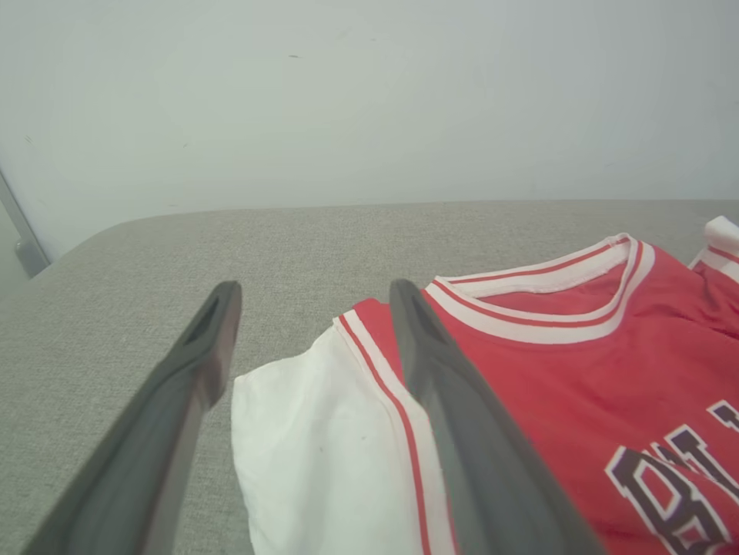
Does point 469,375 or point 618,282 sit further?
point 618,282

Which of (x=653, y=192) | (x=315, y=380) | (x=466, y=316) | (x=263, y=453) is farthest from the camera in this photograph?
(x=653, y=192)

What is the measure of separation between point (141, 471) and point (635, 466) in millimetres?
190

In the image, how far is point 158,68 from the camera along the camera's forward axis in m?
0.545

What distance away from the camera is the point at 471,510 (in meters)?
0.059

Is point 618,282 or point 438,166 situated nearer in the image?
point 618,282

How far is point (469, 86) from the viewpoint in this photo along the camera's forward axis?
564mm

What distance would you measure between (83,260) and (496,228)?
449 millimetres

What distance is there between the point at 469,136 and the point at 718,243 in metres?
0.401

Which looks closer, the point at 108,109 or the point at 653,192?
the point at 108,109

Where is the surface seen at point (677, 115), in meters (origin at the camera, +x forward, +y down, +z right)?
(0.584, -0.243, 0.461)

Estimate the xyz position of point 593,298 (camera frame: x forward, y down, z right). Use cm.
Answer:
(27.3, 1.4, 15.3)

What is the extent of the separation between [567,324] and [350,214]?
0.274 metres

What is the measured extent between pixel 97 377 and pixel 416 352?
25.9cm

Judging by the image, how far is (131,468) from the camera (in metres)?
0.056

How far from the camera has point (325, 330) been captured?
0.251 metres

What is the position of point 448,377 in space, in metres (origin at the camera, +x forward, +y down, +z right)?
(0.076, 0.020, 0.015)

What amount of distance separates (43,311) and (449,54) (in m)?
0.590

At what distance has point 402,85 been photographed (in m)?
0.563

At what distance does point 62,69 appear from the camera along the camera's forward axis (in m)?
0.541

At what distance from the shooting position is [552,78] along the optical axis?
1.827ft

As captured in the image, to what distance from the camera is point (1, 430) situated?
0.209 metres

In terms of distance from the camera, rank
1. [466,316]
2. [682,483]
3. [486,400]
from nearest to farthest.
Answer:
[486,400] < [682,483] < [466,316]
